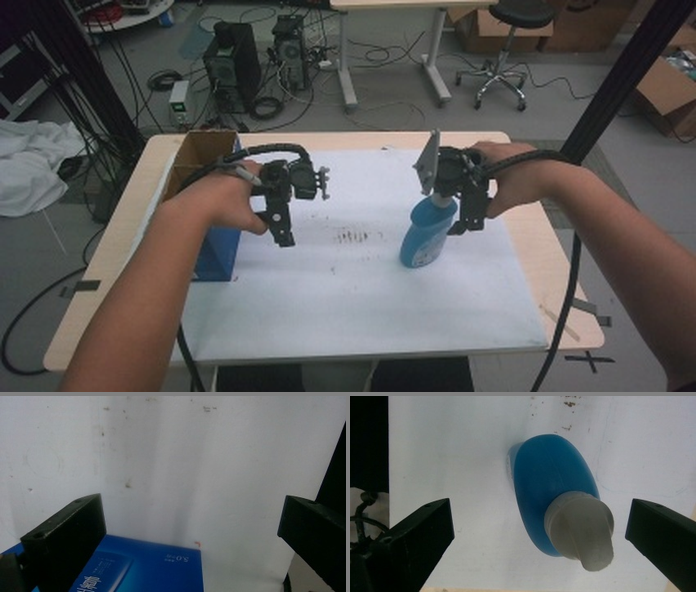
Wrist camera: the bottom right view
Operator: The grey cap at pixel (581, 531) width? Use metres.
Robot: 0.033 m
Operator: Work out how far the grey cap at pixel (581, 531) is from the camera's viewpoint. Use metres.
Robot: 0.076 m
